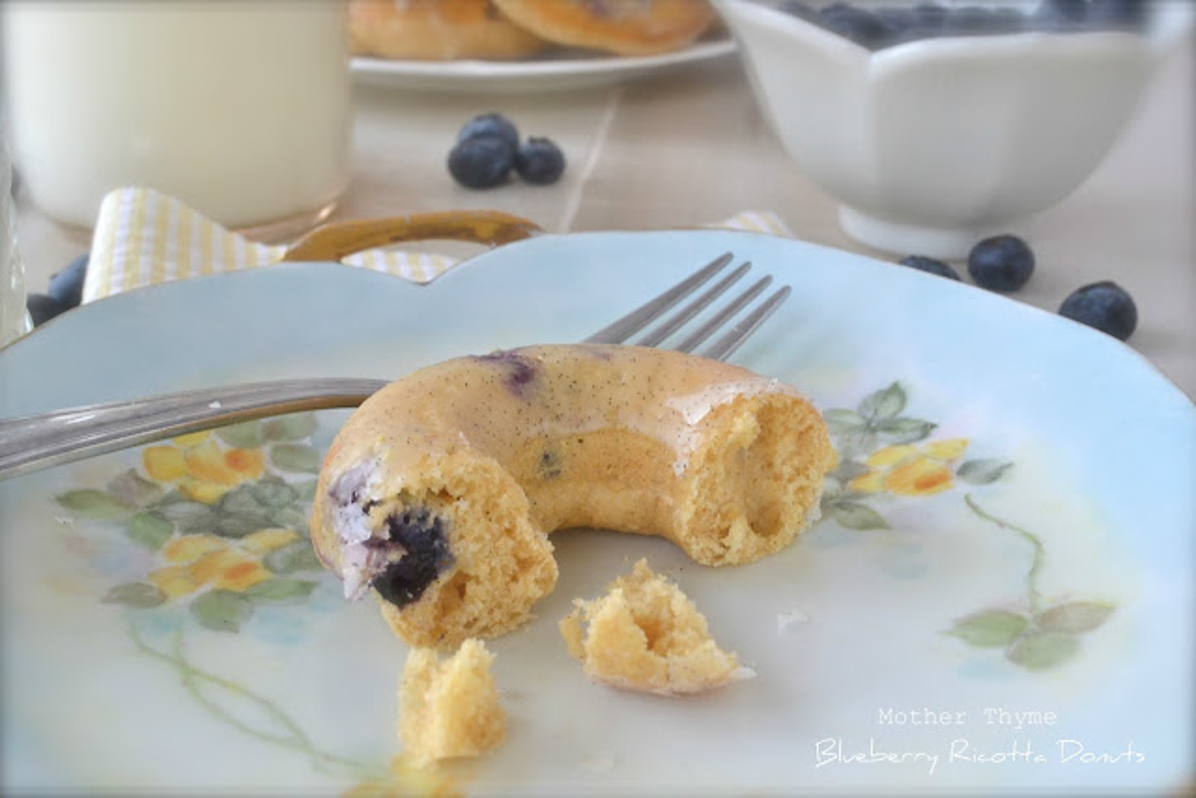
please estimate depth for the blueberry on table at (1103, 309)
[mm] roughly 376 mm
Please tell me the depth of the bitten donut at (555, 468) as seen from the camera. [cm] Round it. roughly 29 cm
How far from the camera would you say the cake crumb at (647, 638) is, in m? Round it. roughly 0.26 m
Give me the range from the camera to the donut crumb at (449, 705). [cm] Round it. roughly 24 cm
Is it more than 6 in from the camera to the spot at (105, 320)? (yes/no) yes
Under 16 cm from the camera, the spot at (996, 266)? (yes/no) no
